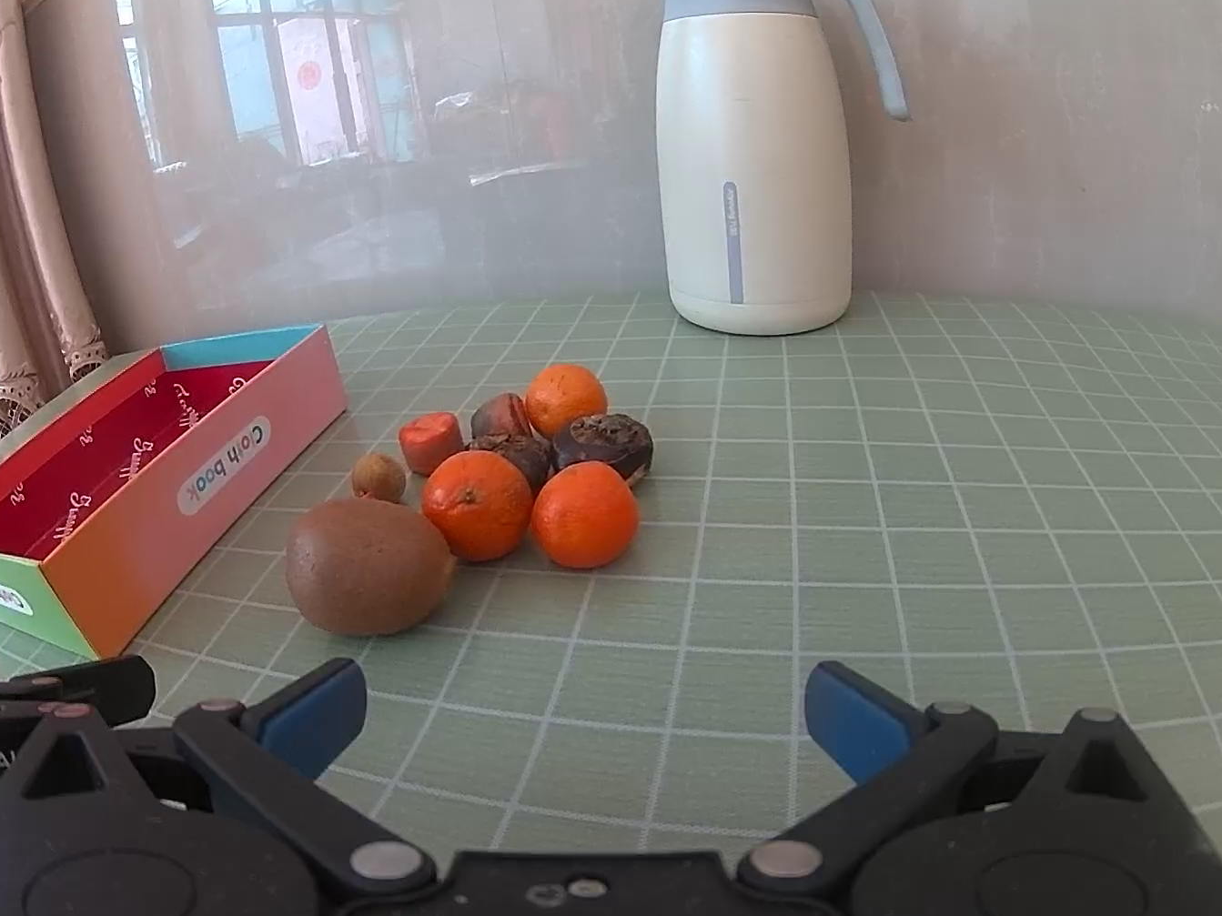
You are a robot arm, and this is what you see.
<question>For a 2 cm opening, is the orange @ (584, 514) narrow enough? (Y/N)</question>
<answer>N</answer>
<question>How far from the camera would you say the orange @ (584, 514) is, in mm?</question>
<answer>243 mm</answer>
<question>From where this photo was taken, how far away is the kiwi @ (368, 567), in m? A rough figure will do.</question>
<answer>0.22 m</answer>
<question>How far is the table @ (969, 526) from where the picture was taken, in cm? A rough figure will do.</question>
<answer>25 cm</answer>
